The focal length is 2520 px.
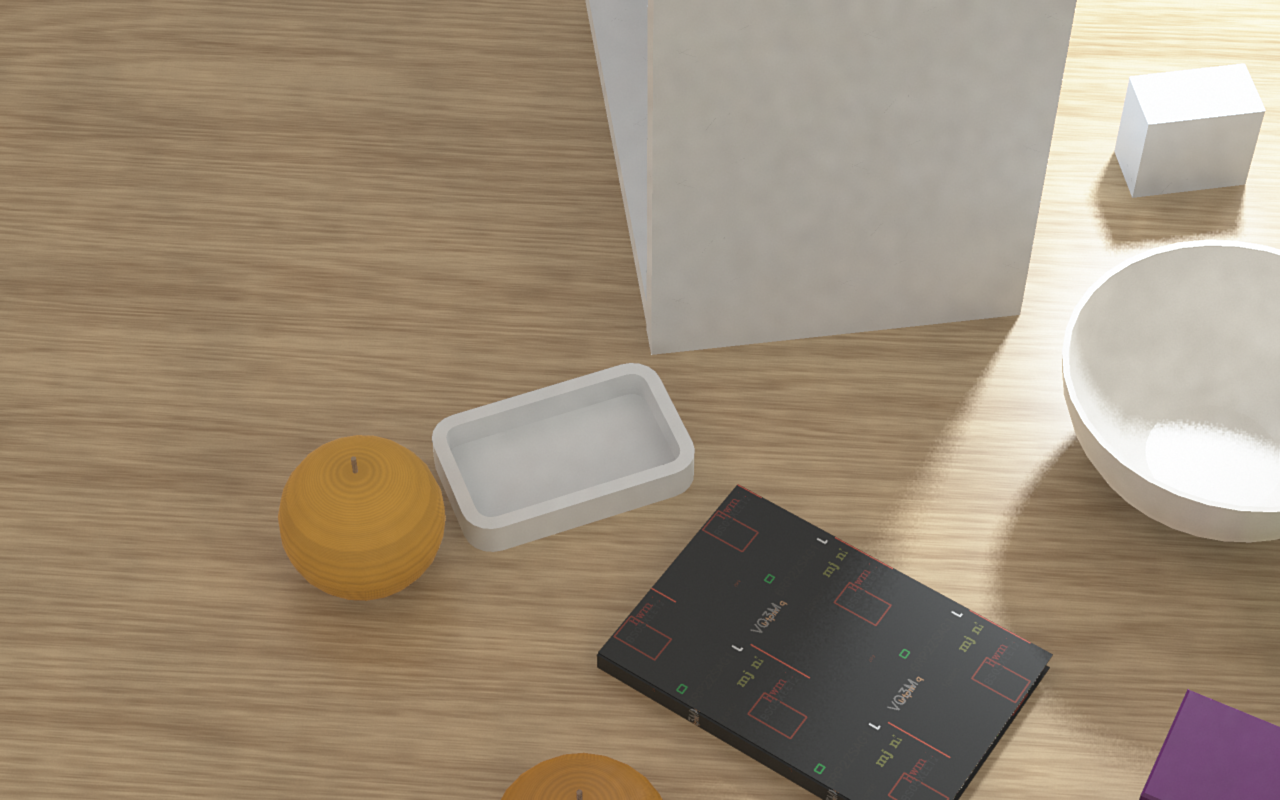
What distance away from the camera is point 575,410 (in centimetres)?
131.7

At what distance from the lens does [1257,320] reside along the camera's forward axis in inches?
51.76

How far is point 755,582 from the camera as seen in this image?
4.061 ft

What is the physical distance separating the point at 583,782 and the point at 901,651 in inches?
7.73

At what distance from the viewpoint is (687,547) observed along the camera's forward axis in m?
1.25

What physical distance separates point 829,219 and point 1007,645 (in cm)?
23.4

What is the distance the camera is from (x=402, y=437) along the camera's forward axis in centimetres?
131.0

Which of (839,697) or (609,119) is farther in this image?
(609,119)

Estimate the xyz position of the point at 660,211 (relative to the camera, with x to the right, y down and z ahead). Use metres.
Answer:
(0.010, -0.094, 1.259)

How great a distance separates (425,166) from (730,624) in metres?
0.36

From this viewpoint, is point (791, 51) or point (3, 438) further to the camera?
point (3, 438)

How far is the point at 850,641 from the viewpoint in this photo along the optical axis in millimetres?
1216

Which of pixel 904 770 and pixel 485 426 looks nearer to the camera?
pixel 904 770

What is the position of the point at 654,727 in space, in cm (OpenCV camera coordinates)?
(0.7, 15.6, 120.0)

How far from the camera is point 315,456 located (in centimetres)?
121.7

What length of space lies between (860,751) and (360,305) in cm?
38.3

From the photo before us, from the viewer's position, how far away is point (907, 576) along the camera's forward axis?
124.0 cm
